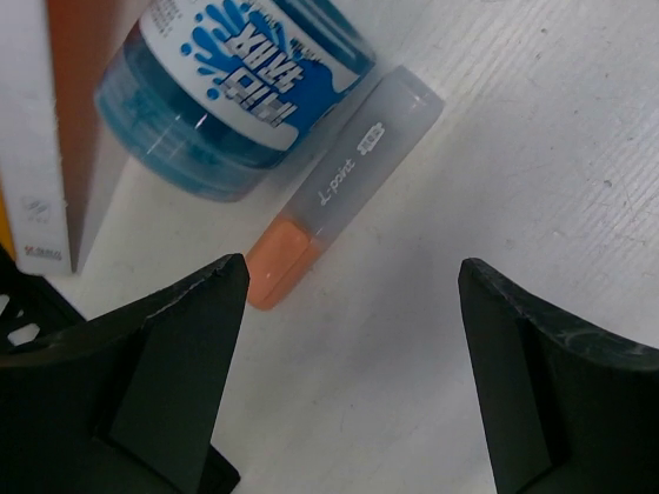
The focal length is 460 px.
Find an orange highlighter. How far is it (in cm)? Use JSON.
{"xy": [341, 182], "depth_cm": 18.2}
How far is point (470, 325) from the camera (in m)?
0.135
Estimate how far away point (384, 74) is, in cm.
17.8
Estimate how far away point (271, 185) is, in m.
0.199
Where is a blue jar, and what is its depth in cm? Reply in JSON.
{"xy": [230, 59], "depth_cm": 12.6}
